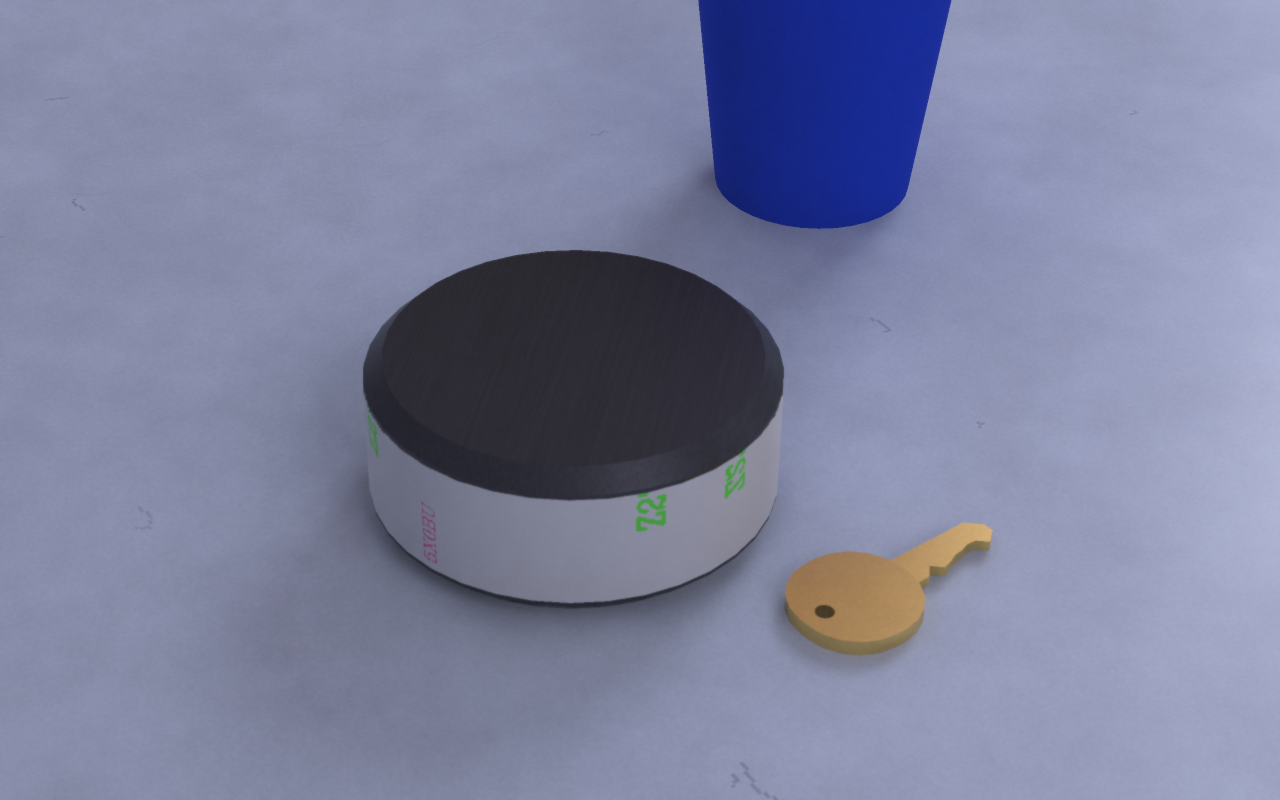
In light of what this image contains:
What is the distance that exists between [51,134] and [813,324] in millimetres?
213

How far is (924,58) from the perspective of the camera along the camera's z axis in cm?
54.8

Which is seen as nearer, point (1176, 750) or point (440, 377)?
point (1176, 750)

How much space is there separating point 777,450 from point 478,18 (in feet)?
0.799

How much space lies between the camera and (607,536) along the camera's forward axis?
0.434 m

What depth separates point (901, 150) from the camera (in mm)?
563

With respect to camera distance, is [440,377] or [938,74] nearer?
[440,377]

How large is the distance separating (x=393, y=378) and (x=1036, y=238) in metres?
0.189

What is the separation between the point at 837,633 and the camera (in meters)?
0.439

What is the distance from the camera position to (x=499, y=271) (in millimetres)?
484

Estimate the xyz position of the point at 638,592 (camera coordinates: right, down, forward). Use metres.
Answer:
(0.000, 0.037, 0.444)

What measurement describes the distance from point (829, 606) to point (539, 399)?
69mm

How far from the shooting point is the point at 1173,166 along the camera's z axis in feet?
1.956

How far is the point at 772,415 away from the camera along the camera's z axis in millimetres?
450

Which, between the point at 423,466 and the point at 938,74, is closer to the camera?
the point at 423,466

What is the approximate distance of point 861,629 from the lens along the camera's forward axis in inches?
17.33

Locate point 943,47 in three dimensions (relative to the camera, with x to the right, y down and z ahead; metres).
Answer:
(0.086, -0.100, 0.650)
